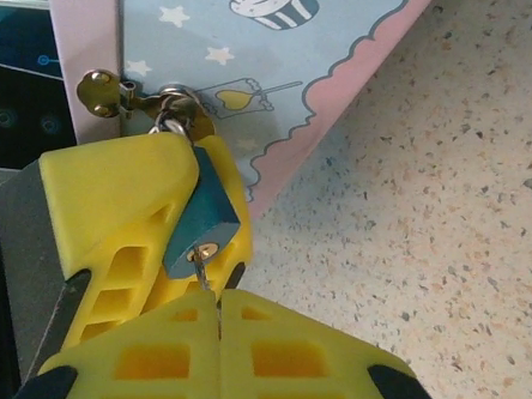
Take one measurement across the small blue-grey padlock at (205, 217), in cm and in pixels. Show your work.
Actual size ≈ 1.3 cm
Endpoints: (183, 212), (239, 227)
Apparent size = sqrt((239 - 183)^2 + (227 - 212)^2) = 58 px
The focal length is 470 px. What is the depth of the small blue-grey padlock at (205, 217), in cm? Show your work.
Depth = focal length * actual size / apparent size = 470 * 1.3 / 58 = 10.5 cm
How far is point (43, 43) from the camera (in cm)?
81.3
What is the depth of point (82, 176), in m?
0.111
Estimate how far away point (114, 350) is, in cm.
6.9
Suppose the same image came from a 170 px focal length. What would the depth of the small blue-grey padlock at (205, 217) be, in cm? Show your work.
Depth = focal length * actual size / apparent size = 170 * 1.3 / 58 = 3.8 cm
